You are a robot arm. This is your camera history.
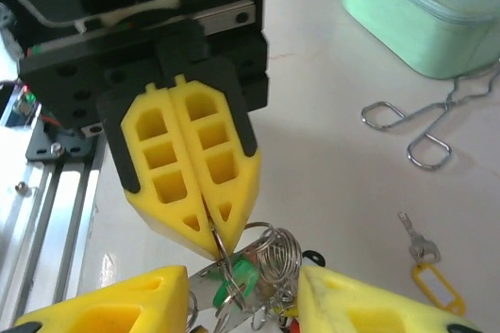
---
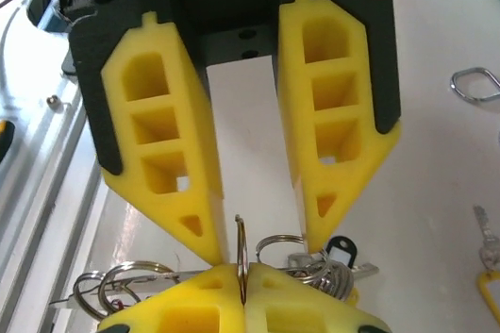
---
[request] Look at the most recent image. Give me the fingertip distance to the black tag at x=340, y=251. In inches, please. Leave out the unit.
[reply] 7.7
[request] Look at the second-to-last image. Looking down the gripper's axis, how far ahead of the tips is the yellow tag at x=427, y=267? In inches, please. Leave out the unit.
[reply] 6.8
